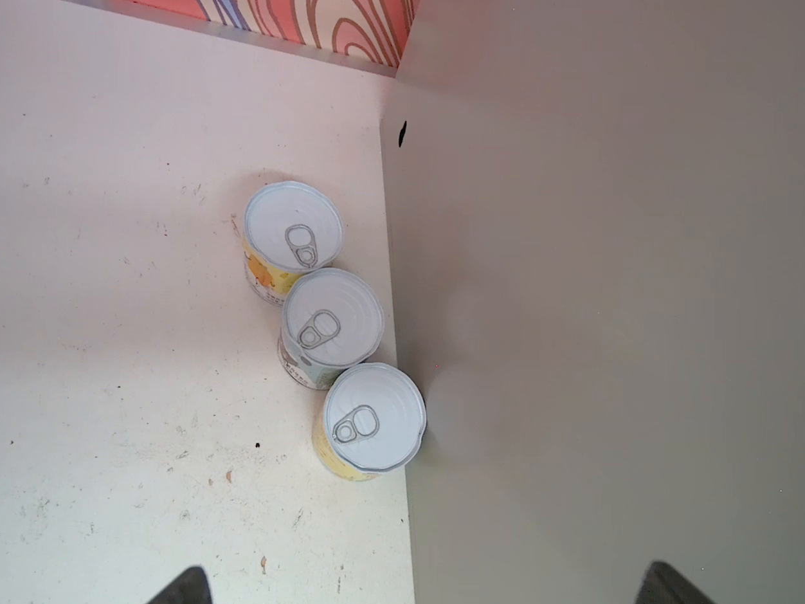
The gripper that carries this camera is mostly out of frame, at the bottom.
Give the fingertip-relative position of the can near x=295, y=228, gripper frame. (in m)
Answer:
The fingertips need to go 0.093 metres to the left, 0.016 metres up and 0.276 metres forward.
